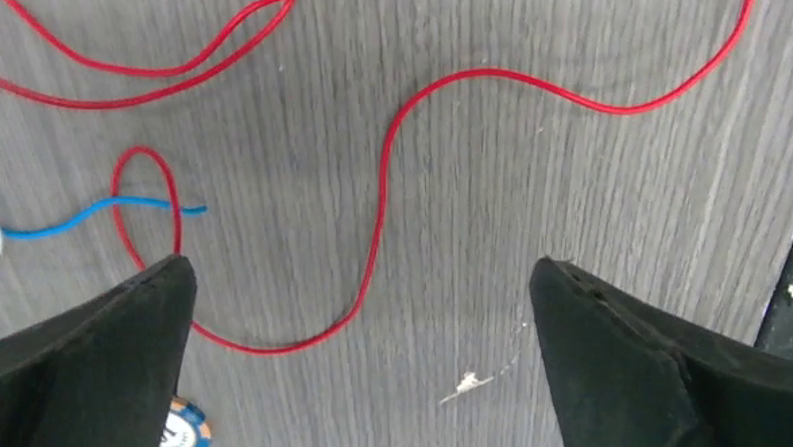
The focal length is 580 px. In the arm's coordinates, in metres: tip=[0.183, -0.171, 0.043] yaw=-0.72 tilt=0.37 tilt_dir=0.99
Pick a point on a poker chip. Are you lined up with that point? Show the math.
Poker chip: at (186, 438)
Spot straight below the gripper: (378, 202)
Gap right in the image ≈ -0.079 m
Gap up in the image ≈ -0.112 m
Image right, in the arm's axes = (cos(yaw), sin(yaw)) = (cos(-0.72), sin(-0.72)) = (0.752, -0.659)
Image up, in the arm's axes = (-sin(yaw), cos(yaw)) = (0.659, 0.752)
Move = gap right × image right + gap up × image up = -0.079 × (0.752, -0.659) + (-0.112) × (0.659, 0.752) = (-0.133, -0.032) m
Target = tip + move = (0.183, -0.171) + (-0.133, -0.032) = (0.050, -0.203) m
Distance to move = √((-0.133)² + (-0.032)²) = 0.137 m
Lined up (within 0.02 m)? 0.137 ≥ 0.02, so no
